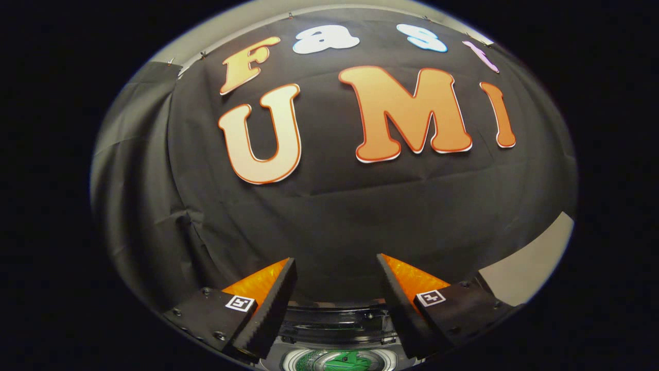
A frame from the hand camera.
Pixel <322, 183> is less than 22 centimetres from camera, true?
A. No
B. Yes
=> A
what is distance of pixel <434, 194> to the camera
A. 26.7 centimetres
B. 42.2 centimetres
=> B
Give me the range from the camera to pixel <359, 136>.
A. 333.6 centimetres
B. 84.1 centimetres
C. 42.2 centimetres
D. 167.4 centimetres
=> C
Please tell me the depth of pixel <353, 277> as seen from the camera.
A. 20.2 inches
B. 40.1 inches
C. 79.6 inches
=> A
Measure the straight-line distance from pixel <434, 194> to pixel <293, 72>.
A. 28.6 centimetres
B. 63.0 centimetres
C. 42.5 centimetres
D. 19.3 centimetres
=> B
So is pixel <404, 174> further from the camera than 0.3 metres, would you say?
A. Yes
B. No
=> A
